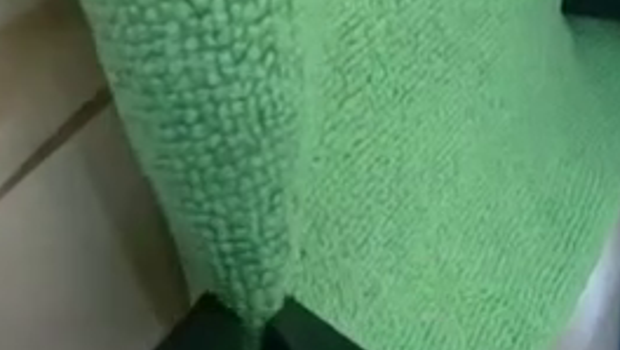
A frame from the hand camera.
Distance of the spot at <548, 271> relative to the spot at <419, 268> (m)? Just the number.
0.062
Kindly provide the distance between the spot at <240, 212> and the spot at <31, 116>. Give it in m. Just the number.
0.028
How far away does the spot at <170, 10> sit from the point where this was shot (m)? Just the number.
0.083
Which is the far one, the spot at <419, 268> or the spot at <31, 116>?
spot at <419, 268>
How far back from the lens is the spot at <36, 139> (m)? Just the number.
0.085
The spot at <36, 139> to the spot at <520, 177>, how far (m)? Just the number.
0.139
